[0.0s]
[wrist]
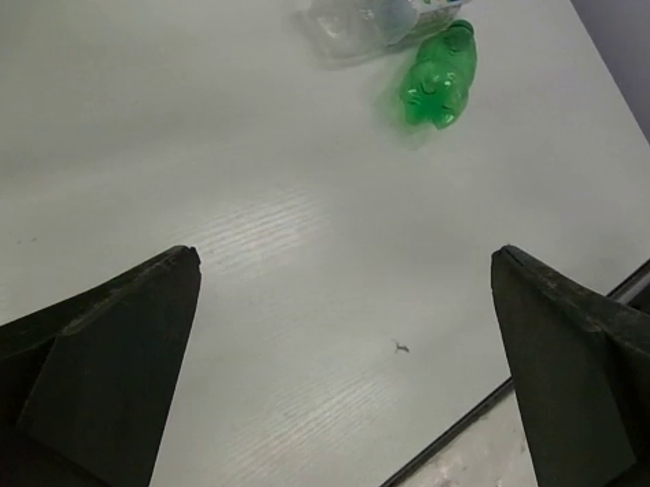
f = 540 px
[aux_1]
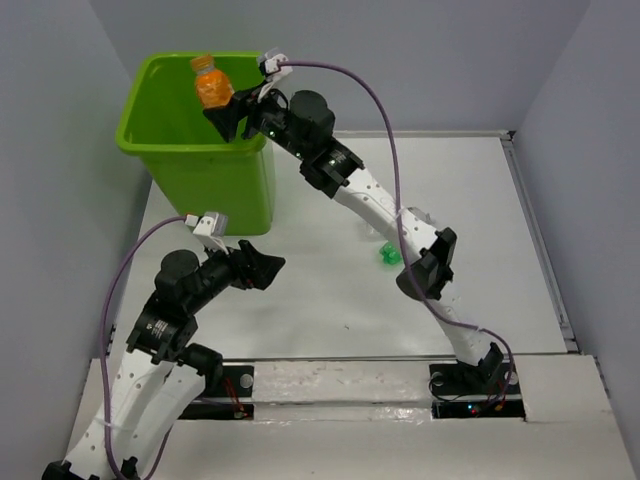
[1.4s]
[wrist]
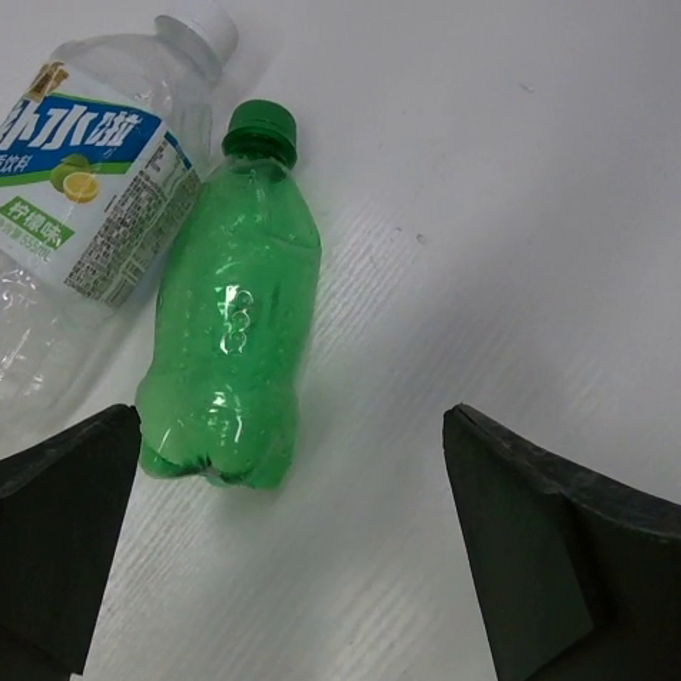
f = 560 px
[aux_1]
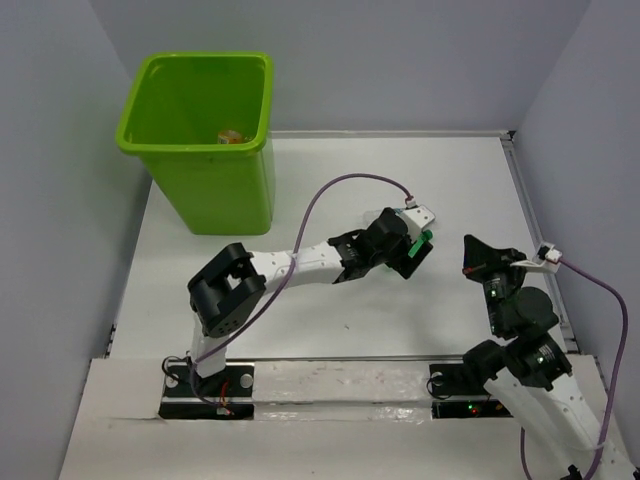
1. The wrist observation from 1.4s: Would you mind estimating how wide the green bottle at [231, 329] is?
5.9 cm
